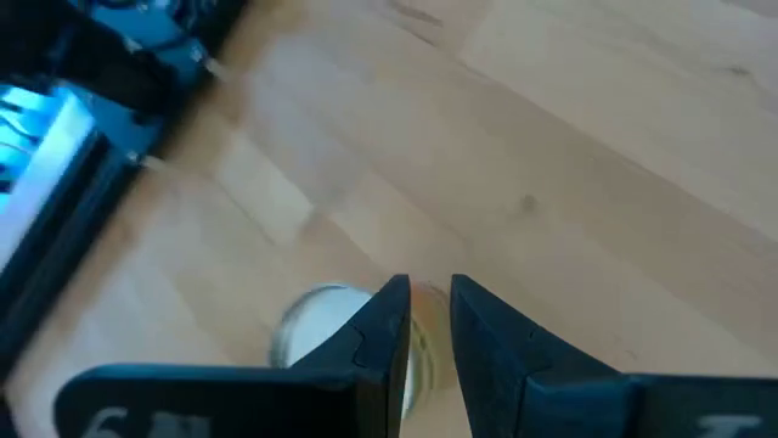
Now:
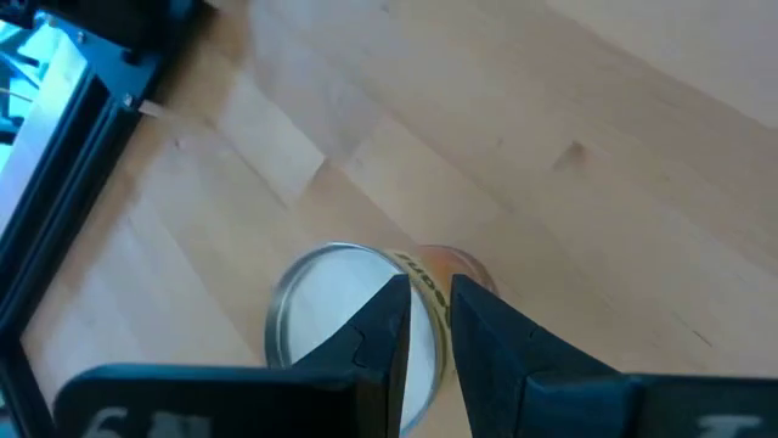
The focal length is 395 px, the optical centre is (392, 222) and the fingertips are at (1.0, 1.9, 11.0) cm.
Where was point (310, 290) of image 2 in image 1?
[307, 323]
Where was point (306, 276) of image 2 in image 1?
[304, 314]
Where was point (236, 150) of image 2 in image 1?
[233, 199]
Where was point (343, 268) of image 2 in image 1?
[335, 304]
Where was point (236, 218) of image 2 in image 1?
[231, 261]
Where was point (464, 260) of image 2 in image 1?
[439, 298]
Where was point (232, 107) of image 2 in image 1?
[229, 161]
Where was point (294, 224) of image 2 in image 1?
[286, 267]
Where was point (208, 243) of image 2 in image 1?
[204, 285]
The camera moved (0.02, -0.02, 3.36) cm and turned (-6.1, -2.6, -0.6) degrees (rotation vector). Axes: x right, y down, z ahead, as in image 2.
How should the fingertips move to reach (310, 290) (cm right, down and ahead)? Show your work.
Match in image 1: (307, 323)
Lens distortion: small
Corrected for the turn = (307, 323) rotated by (6.1, 2.6, 0.6) degrees = (326, 278)
Parallax in x = 326 - 310 = 16 px
Pixels from centre = 326 - 392 = -66 px
Depth = (focal length × move right - pixels from centre × move ahead) / parallax = (395 × 0.02 - (-66) × 3.36) / 16 = (7.9 - (-221.76)) / 16 = 229.66 / 16 = 14.4 cm
Right of the camera = (x - centre x) × depth / focal length = (310 - 392) × 14.4 / 395 = -3.0 cm
Down from the camera = (y - centre y) × depth / focal length = (290 - 222) × 14.4 / 395 = 2.5 cm
From the fingertips = (right, down, depth) - fingertips = (-3.0, 2.5, 14.4) - (1.0, 1.9, 11.0) = (-4.0, 0.6, 3.4) cm
Would the fingertips close on that exact spot? no
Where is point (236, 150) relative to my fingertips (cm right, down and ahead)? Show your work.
Match in image 1: (233, 199)
Lens distortion: small
Corrected for the turn = (233, 199) rotated by (6.1, 2.6, 0.6) degrees = (252, 156)
Parallax in x = 252 - 236 = 16 px
Pixels from centre = 252 - 392 = -140 px
Depth = (focal length × move right - pixels from centre × move ahead) / parallax = (395 × 0.02 - (-140) × 3.36) / 16 = (7.9 - (-470.4)) / 16 = 478.3 / 16 = 29.9 cm
Right of the camera = (x - centre x) × depth / focal length = (236 - 392) × 29.9 / 395 = -11.8 cm
Down from the camera = (y - centre y) × depth / focal length = (150 - 222) × 29.9 / 395 = -5.5 cm
From the fingertips = (right, down, depth) - fingertips = (-11.8, -5.5, 29.9) - (1.0, 1.9, 11.0) = (-12.8, -7.4, 18.9) cm
Would the fingertips close on that exact spot? no
